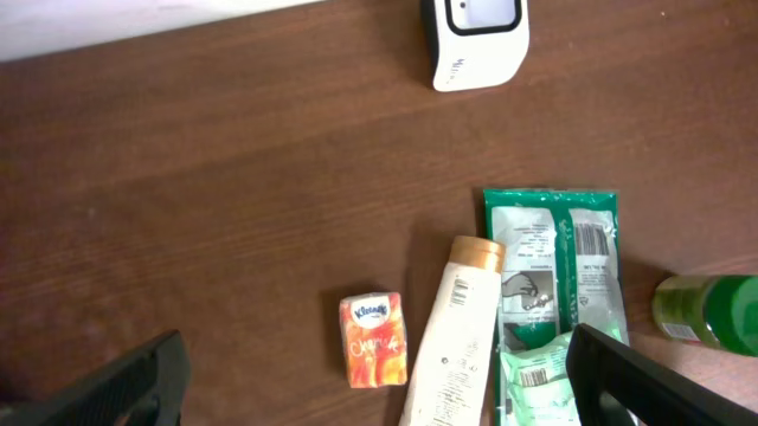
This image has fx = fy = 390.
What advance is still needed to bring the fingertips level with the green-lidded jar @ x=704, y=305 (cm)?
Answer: 18.7 cm or so.
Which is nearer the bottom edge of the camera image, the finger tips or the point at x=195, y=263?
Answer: The finger tips are nearer the bottom of the camera image than the point at x=195, y=263.
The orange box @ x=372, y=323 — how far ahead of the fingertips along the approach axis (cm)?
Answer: Something like 18.9 cm.
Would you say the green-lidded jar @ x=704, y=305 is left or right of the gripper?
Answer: That's right.
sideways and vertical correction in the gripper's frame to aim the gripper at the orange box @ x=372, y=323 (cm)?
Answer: To line the gripper up with the orange box @ x=372, y=323 in its own frame, it should move 0.7 cm to the left and 16.2 cm down.
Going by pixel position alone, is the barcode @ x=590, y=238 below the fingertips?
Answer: No.
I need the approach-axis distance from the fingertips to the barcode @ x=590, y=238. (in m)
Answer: Something like 0.258 m.
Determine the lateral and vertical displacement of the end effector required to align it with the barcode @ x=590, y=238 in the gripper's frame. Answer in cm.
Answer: The sideways and vertical offset from the gripper's axis to the barcode @ x=590, y=238 is 20.7 cm to the right and 11.5 cm down.
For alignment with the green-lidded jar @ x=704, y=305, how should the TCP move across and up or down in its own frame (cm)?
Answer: The gripper should go 27.7 cm to the right and 14.1 cm down.
